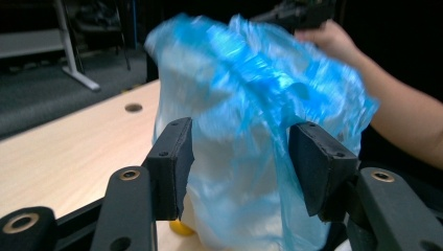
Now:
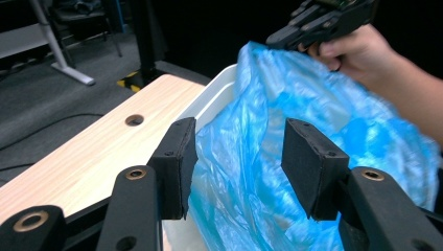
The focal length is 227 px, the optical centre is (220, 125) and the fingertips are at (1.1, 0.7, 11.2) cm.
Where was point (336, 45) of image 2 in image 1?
[307, 35]
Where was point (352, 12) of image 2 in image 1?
[319, 8]
